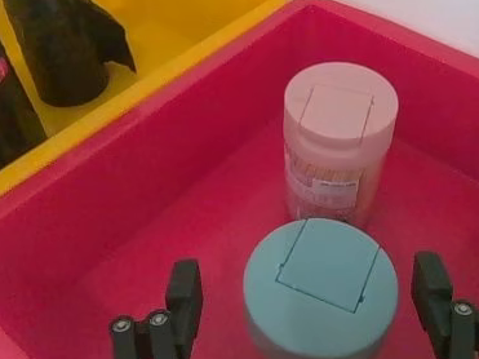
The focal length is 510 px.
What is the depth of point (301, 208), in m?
0.251
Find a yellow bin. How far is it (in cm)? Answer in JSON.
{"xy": [182, 3], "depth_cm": 35.3}
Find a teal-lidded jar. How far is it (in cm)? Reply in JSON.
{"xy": [319, 280], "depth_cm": 15.8}
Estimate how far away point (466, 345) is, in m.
0.139
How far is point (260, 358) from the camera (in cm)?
22.9
